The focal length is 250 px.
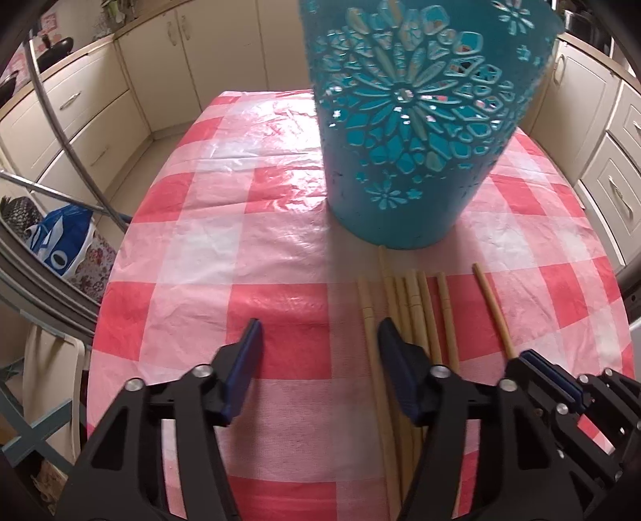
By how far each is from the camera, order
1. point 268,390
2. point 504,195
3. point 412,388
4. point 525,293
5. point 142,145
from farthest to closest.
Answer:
point 142,145, point 504,195, point 525,293, point 268,390, point 412,388

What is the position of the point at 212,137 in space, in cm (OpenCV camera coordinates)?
(-11.7, -13.5, 23.0)

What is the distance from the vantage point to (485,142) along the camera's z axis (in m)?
0.076

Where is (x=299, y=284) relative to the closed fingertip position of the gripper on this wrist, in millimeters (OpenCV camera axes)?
(-11, -21, 10)

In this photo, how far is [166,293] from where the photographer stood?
0.135 metres

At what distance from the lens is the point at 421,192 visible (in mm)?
107

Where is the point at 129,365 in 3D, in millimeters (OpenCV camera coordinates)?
(-117, 65, 107)

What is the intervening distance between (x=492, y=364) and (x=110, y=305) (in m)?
0.254

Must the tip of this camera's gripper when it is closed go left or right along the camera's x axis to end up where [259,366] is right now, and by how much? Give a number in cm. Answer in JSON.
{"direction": "left", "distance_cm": 3.0}

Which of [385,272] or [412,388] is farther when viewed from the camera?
[385,272]

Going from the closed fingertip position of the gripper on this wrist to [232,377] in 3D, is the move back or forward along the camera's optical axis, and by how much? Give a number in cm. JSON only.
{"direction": "back", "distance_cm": 5.4}

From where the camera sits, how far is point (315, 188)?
0.182 metres

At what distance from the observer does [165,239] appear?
0.158m

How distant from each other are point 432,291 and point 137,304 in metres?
0.190

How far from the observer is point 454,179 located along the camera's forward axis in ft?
0.314

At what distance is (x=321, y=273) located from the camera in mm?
144

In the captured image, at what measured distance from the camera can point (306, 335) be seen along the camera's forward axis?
12.4 centimetres

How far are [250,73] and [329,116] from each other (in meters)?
1.129

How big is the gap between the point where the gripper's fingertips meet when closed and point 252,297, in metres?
0.040

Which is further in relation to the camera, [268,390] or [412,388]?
[268,390]

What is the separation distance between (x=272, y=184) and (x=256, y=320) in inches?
4.40

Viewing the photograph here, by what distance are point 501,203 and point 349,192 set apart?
0.156 metres

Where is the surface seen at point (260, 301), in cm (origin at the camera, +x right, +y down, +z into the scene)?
(-3.3, 2.3, 13.4)

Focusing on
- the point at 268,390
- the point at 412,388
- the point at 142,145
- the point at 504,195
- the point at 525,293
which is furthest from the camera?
the point at 142,145

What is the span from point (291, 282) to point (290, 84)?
113.5 cm

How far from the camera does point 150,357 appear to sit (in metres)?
0.112

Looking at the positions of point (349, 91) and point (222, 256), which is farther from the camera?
point (222, 256)
